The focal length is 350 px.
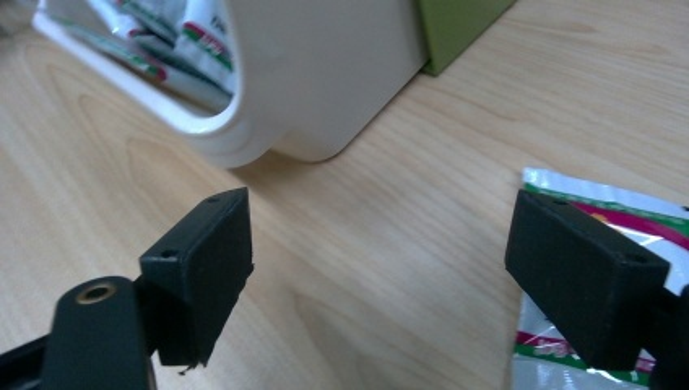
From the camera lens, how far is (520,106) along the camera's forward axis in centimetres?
17.5

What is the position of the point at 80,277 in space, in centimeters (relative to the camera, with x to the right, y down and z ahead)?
(-10.5, 3.3, 14.0)

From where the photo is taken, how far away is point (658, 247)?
0.393ft

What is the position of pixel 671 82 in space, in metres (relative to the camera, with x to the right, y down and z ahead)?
(0.164, -0.056, 0.176)

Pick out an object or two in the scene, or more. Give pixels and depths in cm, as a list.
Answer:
- white tub [325, 73]: 12.6 cm
- sachet [600, 199]: 13.4 cm

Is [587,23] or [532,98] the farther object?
[587,23]

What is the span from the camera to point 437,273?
130 millimetres

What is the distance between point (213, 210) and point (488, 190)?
4.43 inches

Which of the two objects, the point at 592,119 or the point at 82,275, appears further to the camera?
the point at 592,119

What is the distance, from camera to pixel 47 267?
0.144m

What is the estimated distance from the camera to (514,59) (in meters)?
0.196

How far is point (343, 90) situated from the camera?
0.459 feet

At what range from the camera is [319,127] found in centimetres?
14.0

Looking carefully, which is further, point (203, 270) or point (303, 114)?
point (303, 114)

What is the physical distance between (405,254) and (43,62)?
0.269 meters

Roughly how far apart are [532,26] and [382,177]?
0.479 feet

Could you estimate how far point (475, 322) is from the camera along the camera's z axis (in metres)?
0.119
